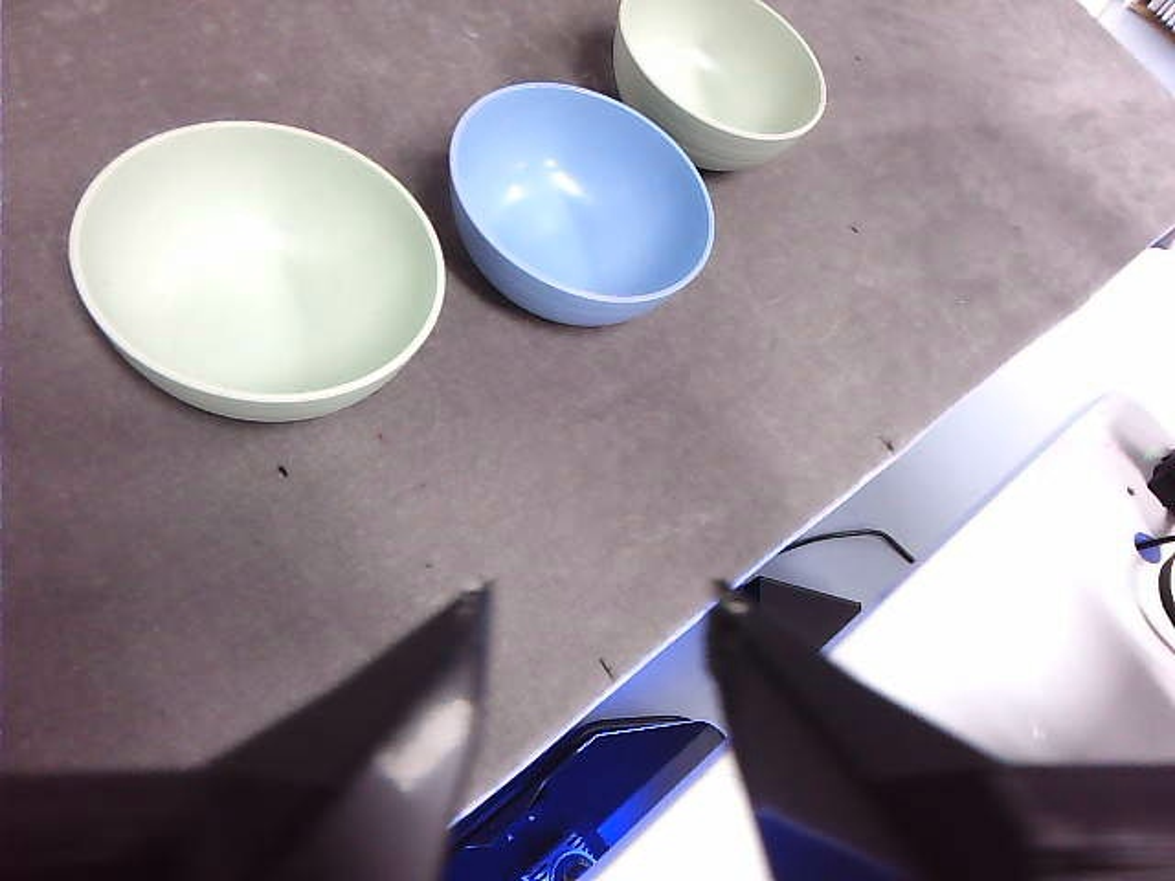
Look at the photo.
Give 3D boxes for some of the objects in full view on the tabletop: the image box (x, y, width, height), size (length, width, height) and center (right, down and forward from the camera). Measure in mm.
1. light green bowl: [70, 121, 374, 301], [135, 132, 57], [-133, -61, 356] mm
2. blue bowl: [450, 84, 264, 243], [142, 132, 55], [-8, -116, 436] mm

